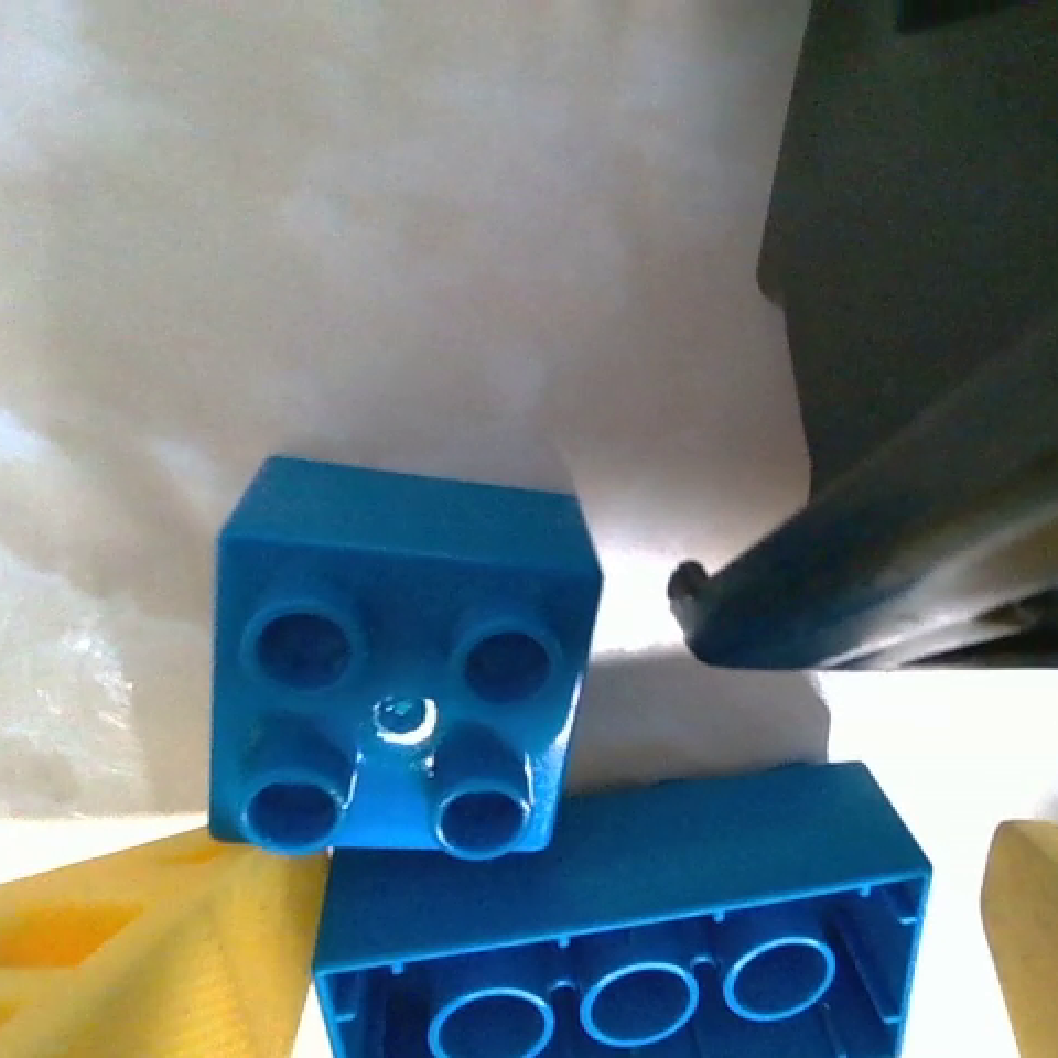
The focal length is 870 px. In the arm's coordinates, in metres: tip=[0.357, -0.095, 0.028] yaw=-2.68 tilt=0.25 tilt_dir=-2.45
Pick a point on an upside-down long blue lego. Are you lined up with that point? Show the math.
Upside-down long blue lego: at (624, 915)
Spot straight below the gripper: (660, 852)
Gap right in the picture ≈ -0.005 m
Gap up in the picture ≈ -0.002 m
Picture right, in the arm's axes = (cos(yaw), sin(yaw)) = (cos(-2.68), sin(-2.68)) = (-0.895, -0.445)
Picture up, in the arm's axes = (-sin(yaw), cos(yaw)) = (0.445, -0.895)
Move = gap right · picture right + gap up · picture up = -0.005 · (-0.895, -0.445) + (-0.002) · (0.445, -0.895) = (0.004, 0.004) m
New position = tip + move = (0.357, -0.095) + (0.004, 0.004) = (0.361, -0.091) m
Length of the move = √(0.004² + 0.004²) = 0.006 m
Lined up (within 0.02 m)? 0.006 < 0.02, so yes
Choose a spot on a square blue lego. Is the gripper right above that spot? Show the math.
Square blue lego: at (404, 662)
Spot straight below the gripper: (660, 852)
Gap right in the picture ≈ -0.024 m
Gap up in the picture ≈ 0.030 m
Picture right, in the arm's axes = (cos(yaw), sin(yaw)) = (cos(-2.68), sin(-2.68)) = (-0.895, -0.445)
Picture up, in the arm's axes = (-sin(yaw), cos(yaw)) = (0.445, -0.895)
Move = gap right · picture right + gap up · picture up = -0.024 · (-0.895, -0.445) + 0.030 · (0.445, -0.895) = (0.035, -0.016) m
New position = tip + move = (0.357, -0.095) + (0.035, -0.016) = (0.392, -0.111) m
Length of the move = √(0.035² + (-0.016)²) = 0.038 m
Lined up (within 0.02 m)? 0.038 ≥ 0.02, so no
